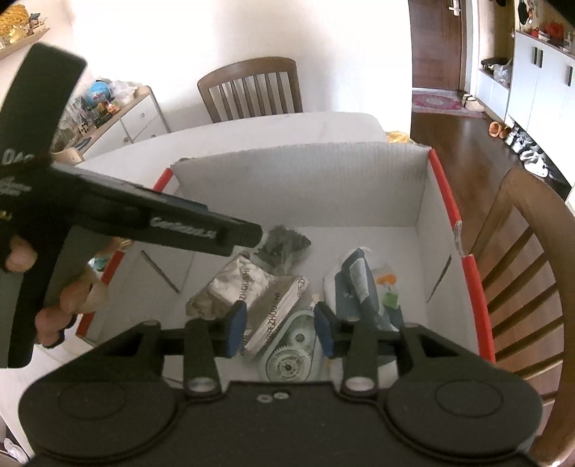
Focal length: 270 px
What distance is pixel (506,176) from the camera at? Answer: Roughly 32 centimetres
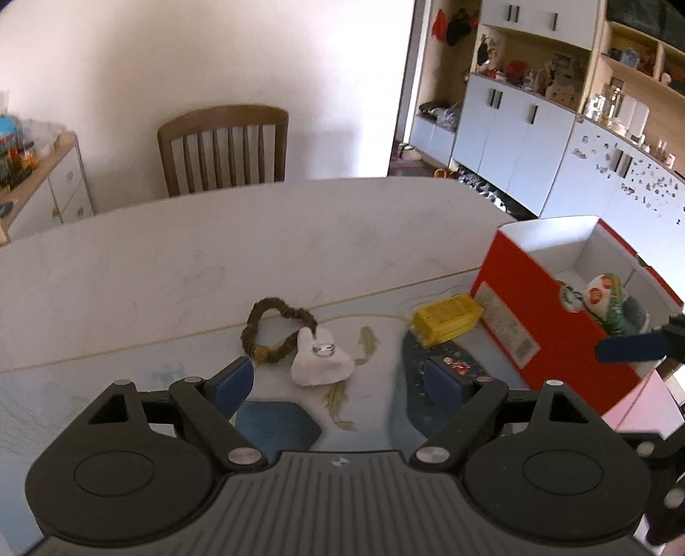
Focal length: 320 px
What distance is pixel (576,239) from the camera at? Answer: Roughly 39 centimetres
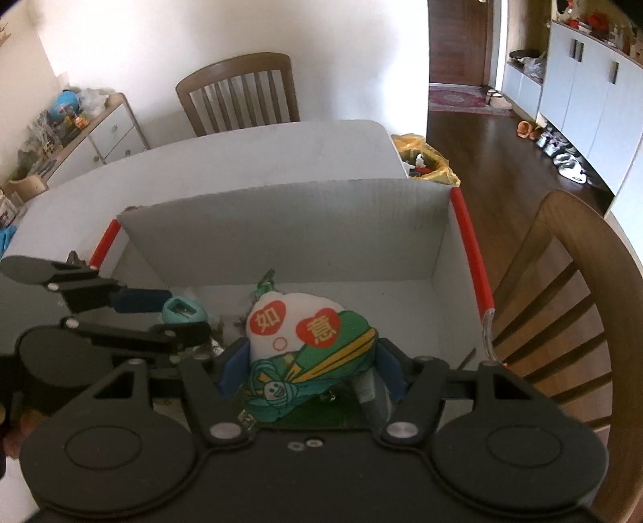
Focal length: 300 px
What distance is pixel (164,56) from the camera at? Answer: Roughly 83 centimetres
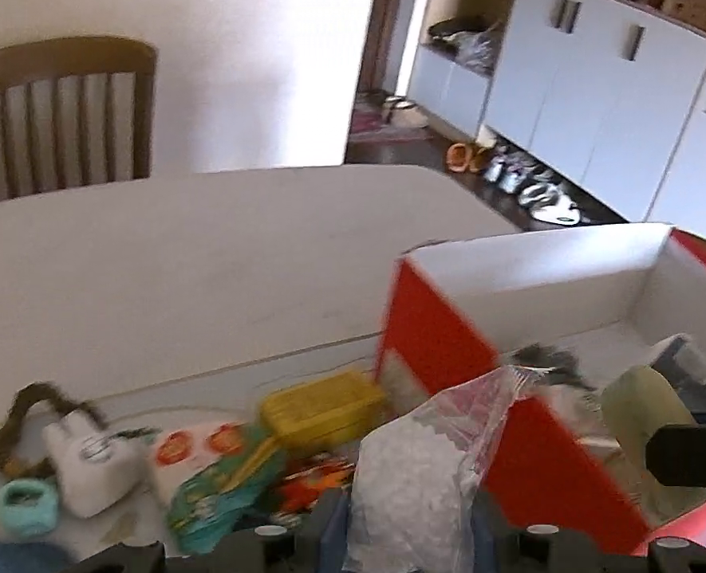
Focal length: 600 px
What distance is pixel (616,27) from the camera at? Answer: Roughly 196 centimetres
